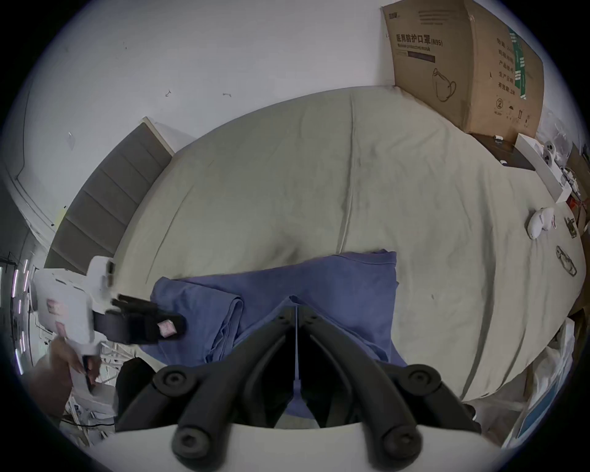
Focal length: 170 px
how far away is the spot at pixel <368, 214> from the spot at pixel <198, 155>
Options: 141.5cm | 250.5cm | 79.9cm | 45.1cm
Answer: 79.9cm
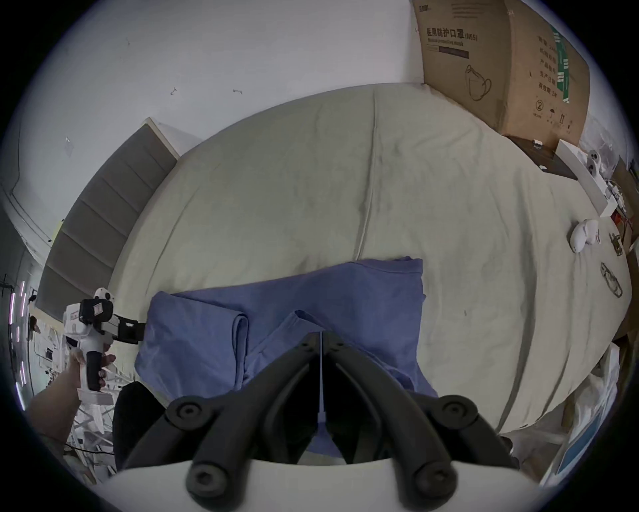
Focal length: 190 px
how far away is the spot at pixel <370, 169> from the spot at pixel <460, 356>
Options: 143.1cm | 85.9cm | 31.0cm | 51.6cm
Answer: 31.0cm
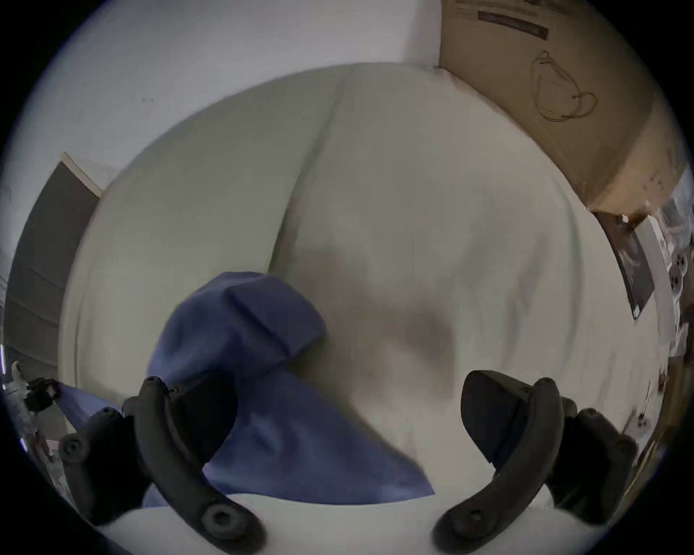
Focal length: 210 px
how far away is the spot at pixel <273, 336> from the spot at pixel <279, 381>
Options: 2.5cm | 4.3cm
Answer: 2.5cm
